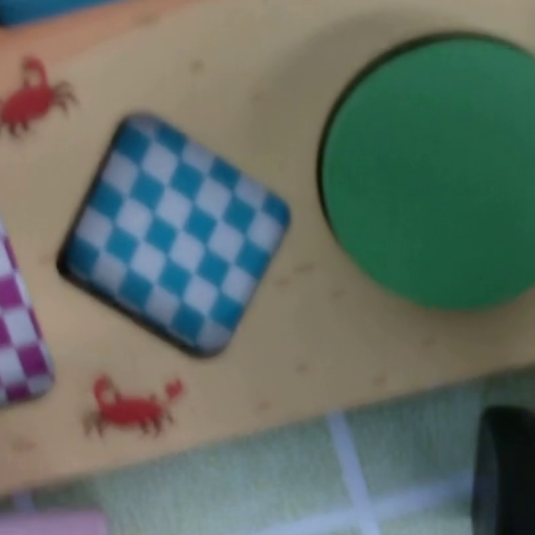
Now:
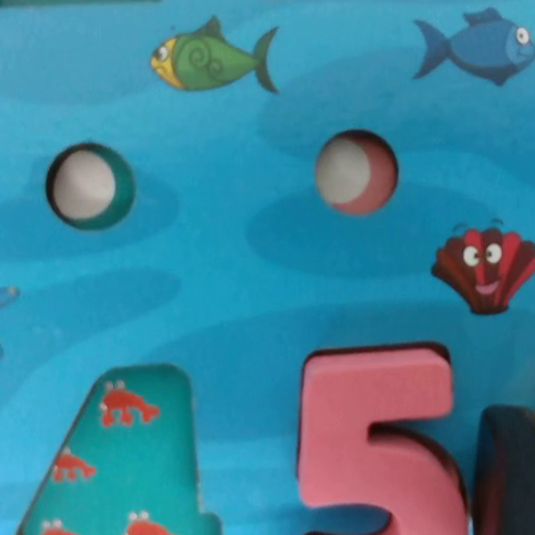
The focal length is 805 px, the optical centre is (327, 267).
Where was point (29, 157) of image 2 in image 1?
out of view
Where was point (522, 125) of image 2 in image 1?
out of view
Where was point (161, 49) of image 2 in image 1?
out of view
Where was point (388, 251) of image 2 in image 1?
out of view
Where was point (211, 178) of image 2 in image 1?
out of view
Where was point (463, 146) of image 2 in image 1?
out of view
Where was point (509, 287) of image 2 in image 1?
out of view
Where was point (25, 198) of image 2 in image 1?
out of view
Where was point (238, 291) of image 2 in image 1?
out of view
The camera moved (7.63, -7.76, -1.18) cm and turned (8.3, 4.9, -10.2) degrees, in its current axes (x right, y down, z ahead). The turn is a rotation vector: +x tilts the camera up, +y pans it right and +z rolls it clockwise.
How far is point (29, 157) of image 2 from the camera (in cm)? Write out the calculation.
In image 1: out of view, so can't triangulate
Depth by eye ≈ 12.2 cm
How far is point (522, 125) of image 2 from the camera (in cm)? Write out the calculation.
In image 1: out of view, so can't triangulate
Depth by eye ≈ 12.8 cm
